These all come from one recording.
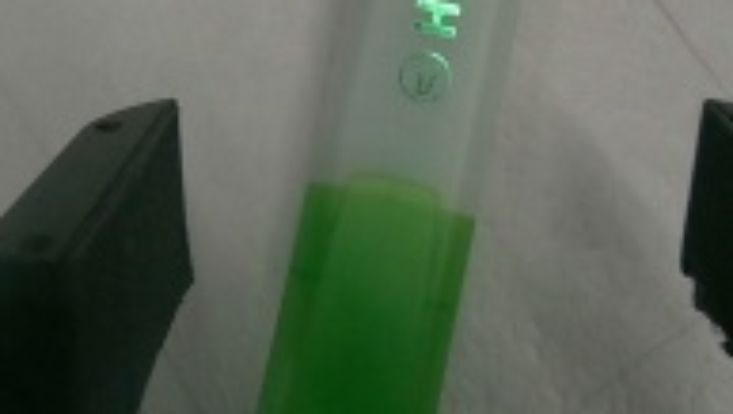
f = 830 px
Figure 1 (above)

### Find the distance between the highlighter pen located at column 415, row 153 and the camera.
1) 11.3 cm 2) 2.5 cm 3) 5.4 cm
1

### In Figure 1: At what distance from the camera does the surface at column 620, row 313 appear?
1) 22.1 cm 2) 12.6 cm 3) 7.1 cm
2

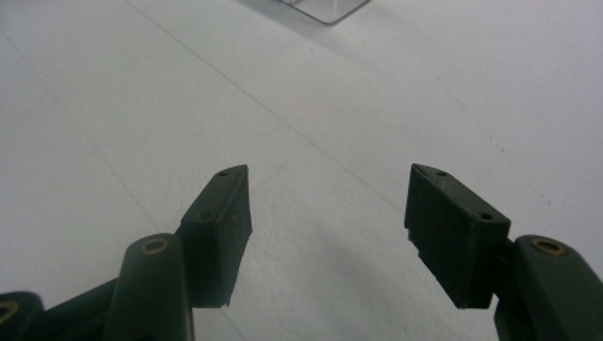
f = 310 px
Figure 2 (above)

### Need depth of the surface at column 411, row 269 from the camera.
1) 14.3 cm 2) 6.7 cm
1

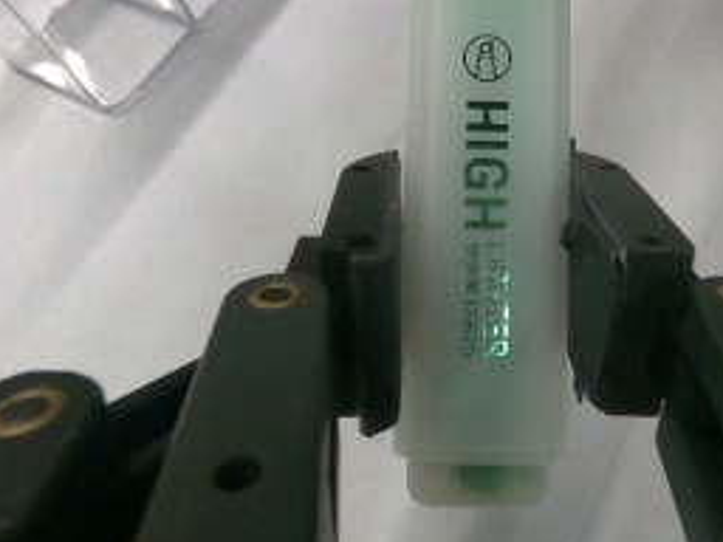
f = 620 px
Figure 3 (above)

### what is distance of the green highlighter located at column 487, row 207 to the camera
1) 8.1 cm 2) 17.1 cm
1

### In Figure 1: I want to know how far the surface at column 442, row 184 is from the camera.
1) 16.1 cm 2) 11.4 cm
2

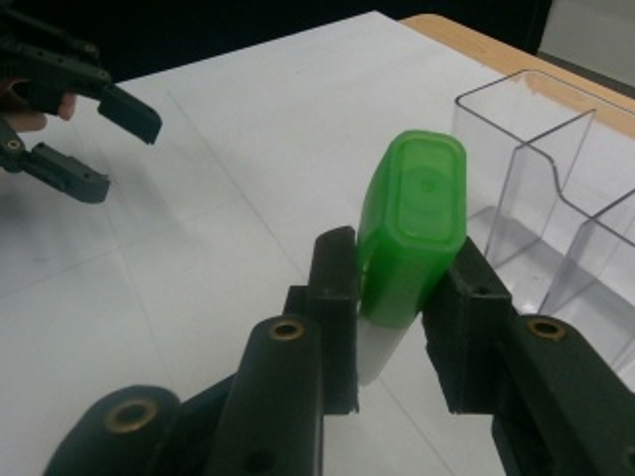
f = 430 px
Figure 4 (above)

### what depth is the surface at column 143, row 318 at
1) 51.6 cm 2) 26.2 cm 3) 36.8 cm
2

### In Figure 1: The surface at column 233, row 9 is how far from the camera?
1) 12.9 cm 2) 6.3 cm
1

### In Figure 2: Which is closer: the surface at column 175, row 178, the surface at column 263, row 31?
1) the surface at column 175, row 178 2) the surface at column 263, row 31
1

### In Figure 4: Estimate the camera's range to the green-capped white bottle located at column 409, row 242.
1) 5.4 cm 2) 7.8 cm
2

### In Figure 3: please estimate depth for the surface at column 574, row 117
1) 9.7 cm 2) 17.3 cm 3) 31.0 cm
2

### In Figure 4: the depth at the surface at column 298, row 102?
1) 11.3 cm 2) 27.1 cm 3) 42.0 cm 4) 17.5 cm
3

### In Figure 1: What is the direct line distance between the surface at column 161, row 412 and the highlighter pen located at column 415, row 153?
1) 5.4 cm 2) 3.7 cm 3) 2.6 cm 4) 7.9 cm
1

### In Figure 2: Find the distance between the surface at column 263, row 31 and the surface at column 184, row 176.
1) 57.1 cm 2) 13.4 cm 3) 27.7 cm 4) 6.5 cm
2

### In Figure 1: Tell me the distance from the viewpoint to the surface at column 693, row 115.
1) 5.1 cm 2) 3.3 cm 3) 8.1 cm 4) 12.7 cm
4

